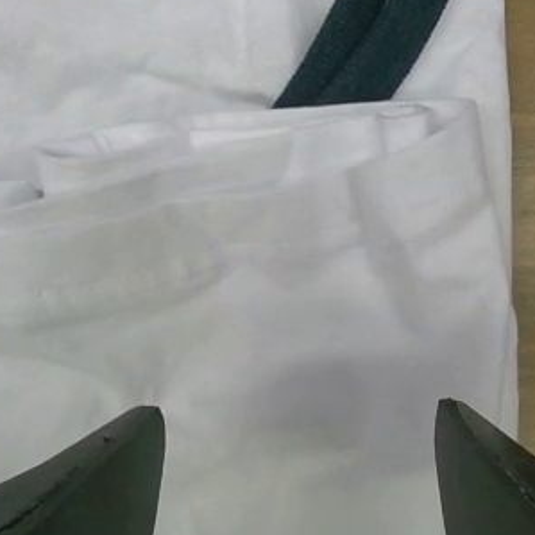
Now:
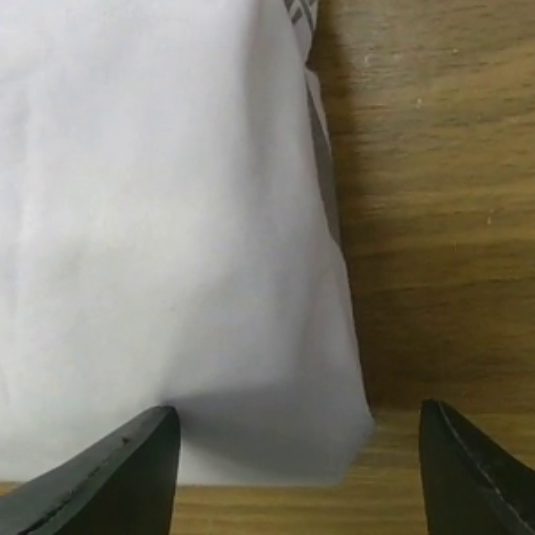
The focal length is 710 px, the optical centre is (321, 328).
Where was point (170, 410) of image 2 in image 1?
on the gripper
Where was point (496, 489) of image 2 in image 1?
on the gripper
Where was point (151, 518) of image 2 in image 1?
on the gripper
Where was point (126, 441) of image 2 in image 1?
on the gripper
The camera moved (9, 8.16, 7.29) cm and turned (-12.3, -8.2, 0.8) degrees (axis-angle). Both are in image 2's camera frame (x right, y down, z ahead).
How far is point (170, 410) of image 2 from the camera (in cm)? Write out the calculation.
Match in image 1: it moves with the camera, so can't triangulate
Depth ~ 14.2 cm
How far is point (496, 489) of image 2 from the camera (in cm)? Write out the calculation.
Match in image 1: it moves with the camera, so can't triangulate
Depth ~ 9.5 cm
